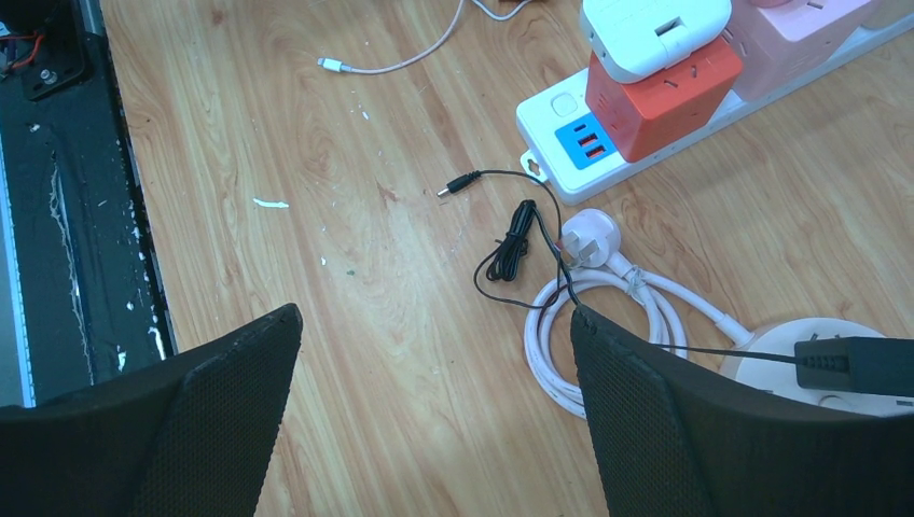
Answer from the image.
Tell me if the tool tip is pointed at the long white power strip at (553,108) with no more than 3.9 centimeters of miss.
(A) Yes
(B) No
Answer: B
